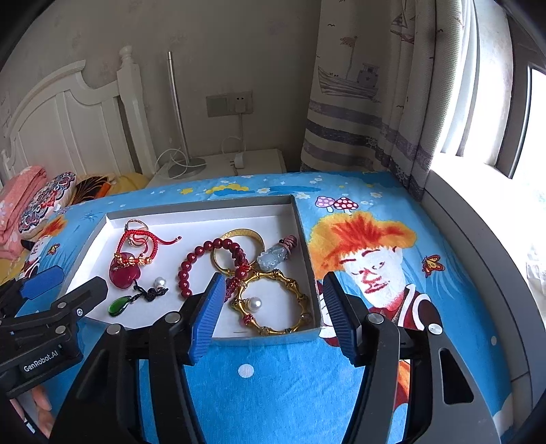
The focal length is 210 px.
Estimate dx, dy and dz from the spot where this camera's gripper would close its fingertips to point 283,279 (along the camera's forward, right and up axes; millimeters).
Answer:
(65, 7, -15)

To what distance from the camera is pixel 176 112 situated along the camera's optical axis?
1.984 ft

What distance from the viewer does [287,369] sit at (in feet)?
0.45

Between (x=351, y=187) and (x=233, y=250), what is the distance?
22.5 cm

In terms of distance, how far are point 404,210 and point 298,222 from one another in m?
0.18

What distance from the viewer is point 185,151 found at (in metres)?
0.71

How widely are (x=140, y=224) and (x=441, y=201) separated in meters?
0.45

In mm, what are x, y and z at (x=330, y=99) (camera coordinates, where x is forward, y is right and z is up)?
(442, 140, 313)

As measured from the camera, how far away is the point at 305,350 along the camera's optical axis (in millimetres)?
150

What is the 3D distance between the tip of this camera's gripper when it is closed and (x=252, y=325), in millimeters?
61

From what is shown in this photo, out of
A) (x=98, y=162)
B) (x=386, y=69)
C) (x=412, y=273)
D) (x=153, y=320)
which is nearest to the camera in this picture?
(x=153, y=320)

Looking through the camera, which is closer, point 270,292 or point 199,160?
point 270,292

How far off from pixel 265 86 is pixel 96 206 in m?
0.67

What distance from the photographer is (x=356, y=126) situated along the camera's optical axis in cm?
45.4

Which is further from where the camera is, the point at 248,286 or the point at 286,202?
the point at 286,202

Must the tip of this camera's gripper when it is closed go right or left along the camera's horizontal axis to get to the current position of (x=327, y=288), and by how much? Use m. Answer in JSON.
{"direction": "right", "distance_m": 0.028}

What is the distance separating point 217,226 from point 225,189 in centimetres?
8.5

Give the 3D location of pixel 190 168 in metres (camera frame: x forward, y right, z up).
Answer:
(0.696, -0.302, 0.204)

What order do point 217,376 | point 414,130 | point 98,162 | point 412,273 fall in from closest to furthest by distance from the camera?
1. point 217,376
2. point 412,273
3. point 414,130
4. point 98,162

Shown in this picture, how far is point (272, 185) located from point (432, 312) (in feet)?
0.94

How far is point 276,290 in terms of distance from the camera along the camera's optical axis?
0.19m

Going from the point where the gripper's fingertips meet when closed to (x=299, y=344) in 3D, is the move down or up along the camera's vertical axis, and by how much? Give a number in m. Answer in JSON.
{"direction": "down", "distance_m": 0.062}

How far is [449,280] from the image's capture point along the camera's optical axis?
18.2cm

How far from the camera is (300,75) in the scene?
631 millimetres

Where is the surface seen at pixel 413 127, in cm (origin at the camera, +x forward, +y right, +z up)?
(26.1, 22.8, 16.0)

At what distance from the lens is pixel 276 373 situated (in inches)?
5.35

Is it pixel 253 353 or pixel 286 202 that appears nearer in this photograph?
pixel 253 353
